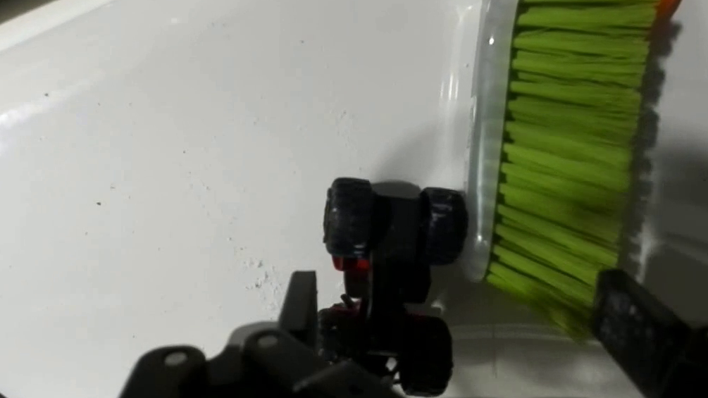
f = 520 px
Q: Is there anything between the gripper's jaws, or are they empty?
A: A toy vehicle with chunky black wheels and part of a brush are between the open jaws.
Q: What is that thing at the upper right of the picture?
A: It is a brush with bright green bristles.
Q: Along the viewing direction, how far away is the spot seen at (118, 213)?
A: about 9 in
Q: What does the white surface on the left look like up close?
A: It is smooth and slightly shiny, with scattered specks and crumbs of dirt.
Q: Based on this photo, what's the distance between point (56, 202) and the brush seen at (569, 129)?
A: about 8 in
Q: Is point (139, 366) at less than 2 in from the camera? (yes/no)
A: no
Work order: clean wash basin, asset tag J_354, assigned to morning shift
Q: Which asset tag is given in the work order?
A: J_354
